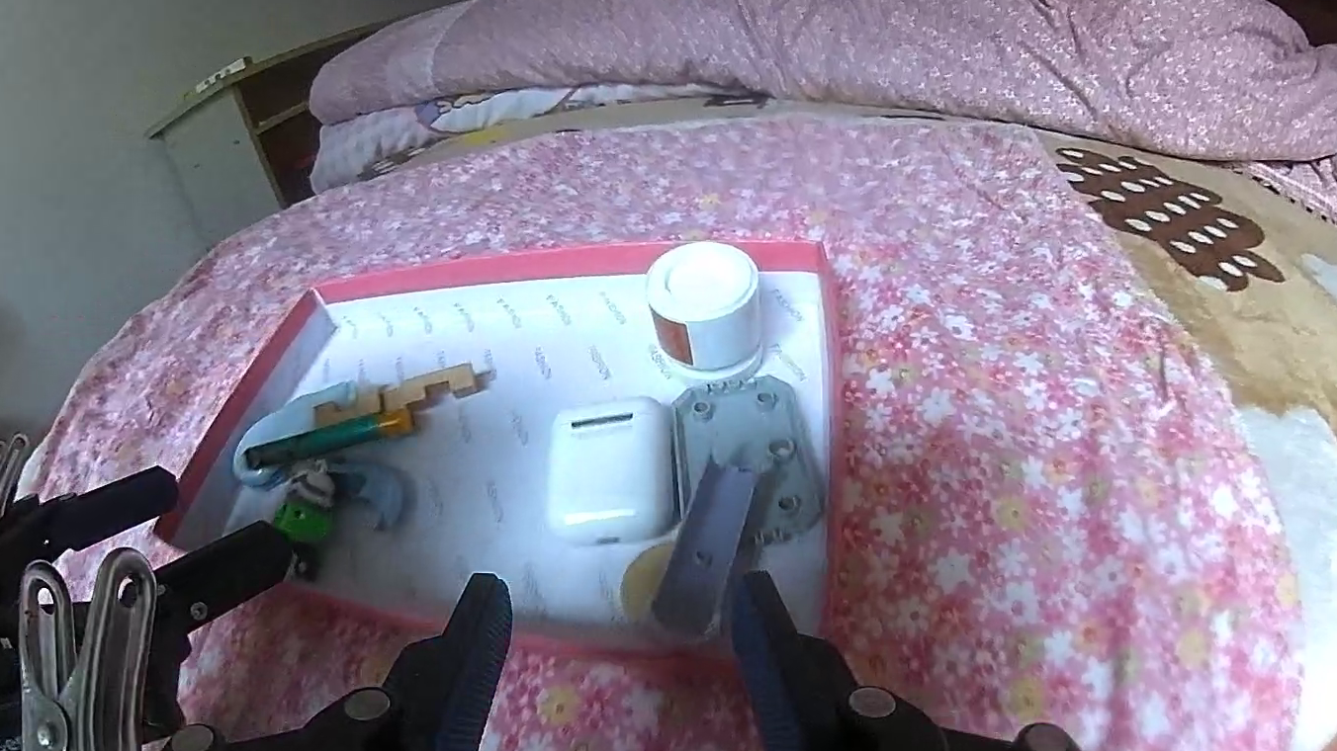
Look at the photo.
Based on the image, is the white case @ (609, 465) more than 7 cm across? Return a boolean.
false
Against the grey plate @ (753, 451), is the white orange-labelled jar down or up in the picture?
up
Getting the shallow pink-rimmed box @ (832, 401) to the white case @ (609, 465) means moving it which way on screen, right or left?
left
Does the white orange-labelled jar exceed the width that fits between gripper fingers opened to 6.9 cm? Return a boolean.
false
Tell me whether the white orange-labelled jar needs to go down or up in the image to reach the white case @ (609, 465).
down
